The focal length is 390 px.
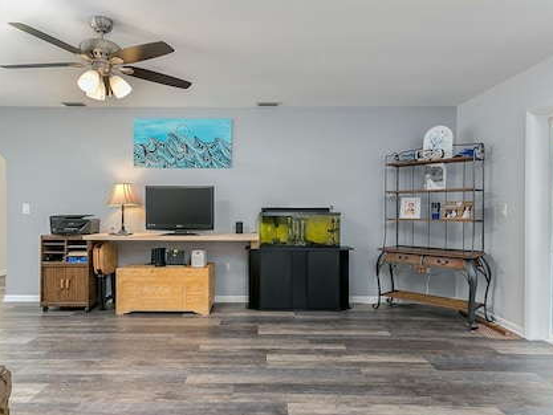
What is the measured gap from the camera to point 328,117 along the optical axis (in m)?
4.94

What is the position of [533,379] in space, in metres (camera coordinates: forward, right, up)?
(2.80, 1.75, -1.18)

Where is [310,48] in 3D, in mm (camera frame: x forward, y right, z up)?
(3082, 261, 1245)

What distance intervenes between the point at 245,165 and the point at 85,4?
2.78m

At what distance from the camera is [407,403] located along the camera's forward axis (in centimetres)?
238

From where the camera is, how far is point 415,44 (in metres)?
3.06

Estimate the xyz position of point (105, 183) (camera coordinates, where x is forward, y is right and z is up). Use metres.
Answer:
(4.77, -2.16, 0.30)

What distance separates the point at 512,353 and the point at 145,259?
3912mm

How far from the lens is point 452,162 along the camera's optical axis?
4.34 m

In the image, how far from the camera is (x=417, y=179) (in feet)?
16.1

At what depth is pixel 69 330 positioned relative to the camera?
11.9ft

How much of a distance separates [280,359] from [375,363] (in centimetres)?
71

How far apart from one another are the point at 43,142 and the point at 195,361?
353cm

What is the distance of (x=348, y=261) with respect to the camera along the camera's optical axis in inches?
183

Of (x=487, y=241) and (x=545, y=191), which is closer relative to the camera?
(x=545, y=191)

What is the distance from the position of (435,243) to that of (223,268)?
2.61m

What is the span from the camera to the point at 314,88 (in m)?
4.12

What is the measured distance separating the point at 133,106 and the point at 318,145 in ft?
7.73

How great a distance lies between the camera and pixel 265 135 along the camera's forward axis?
4894 millimetres

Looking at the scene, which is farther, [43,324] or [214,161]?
[214,161]
